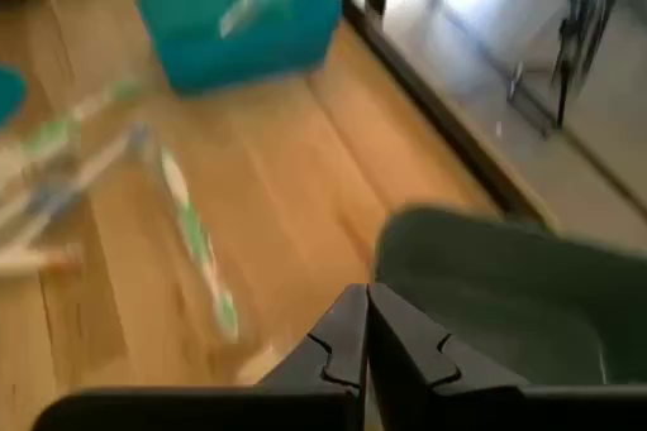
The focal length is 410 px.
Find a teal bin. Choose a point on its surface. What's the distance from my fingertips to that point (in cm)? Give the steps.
Where the fingertips would meet: at (372, 297), depth ≈ 10.9 cm
Teal bin: at (280, 44), depth ≈ 39.7 cm
Forward = object depth − fingertip depth = 39.7 − 10.9 = 28.8 cm
Right of the fingertips ≈ -6.2 cm
Down from the fingertips ≈ -19.7 cm
Distance = √(forward² + right² + down²) = √(28.8² + (-6.2)² + (-19.7)²) = 35.4 cm
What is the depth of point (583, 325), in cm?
31.4
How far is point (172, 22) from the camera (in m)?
0.44
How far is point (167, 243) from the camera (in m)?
0.32
